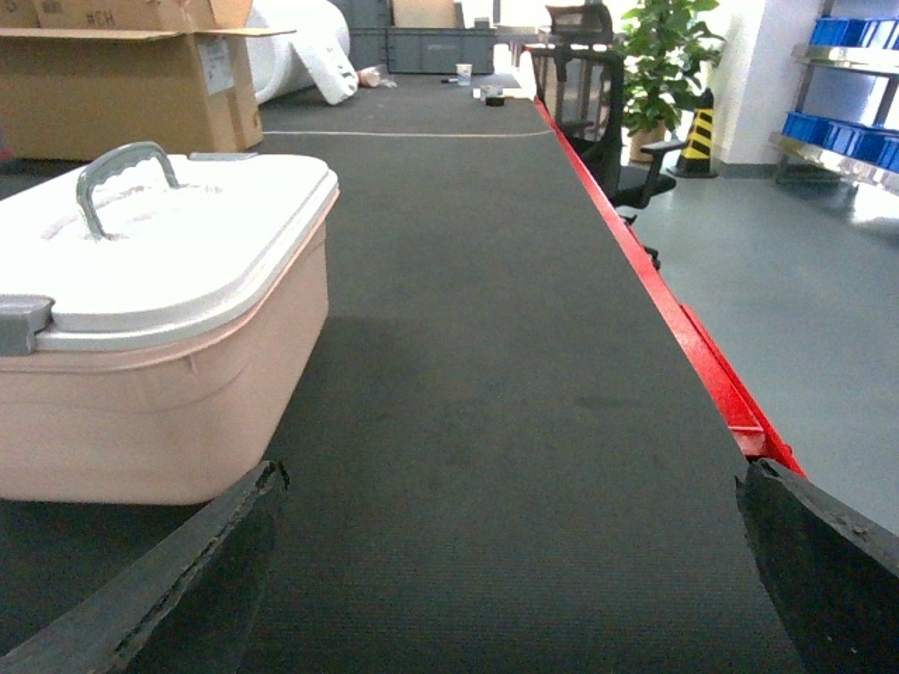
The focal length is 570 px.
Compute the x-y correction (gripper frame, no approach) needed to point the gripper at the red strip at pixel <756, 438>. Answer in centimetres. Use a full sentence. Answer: The alignment correction needed for the red strip at pixel <756, 438> in the gripper frame is 23.0cm to the right and 22.2cm down.
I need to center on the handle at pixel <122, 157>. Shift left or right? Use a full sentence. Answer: The lateral correction needed for the handle at pixel <122, 157> is to the left.
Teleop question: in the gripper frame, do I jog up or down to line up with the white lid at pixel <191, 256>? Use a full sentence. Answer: For pointing at the white lid at pixel <191, 256>, the required vertical shift in the gripper's own frame is down.
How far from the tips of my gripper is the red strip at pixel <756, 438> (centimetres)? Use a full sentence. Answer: Distance from the claw tips to the red strip at pixel <756, 438> is estimated at 43.0cm.
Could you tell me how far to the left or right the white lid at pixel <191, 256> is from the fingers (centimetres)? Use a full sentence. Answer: The off-center distance of the white lid at pixel <191, 256> from the gripper centerline is 16.8cm to the left.
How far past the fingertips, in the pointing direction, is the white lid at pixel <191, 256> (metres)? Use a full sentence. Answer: The gripper's remaining advance to be level with the white lid at pixel <191, 256> is 0.230m.
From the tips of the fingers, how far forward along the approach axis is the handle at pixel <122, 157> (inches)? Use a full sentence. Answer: For the fingertips to be even with the handle at pixel <122, 157>, the arm must advance 12.5in.
